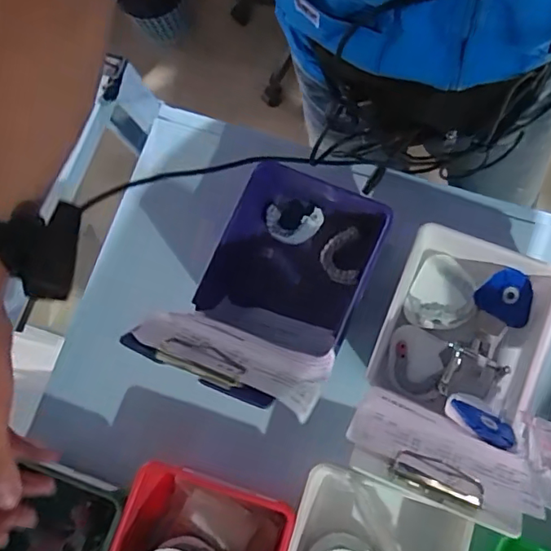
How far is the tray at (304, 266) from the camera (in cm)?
55.0
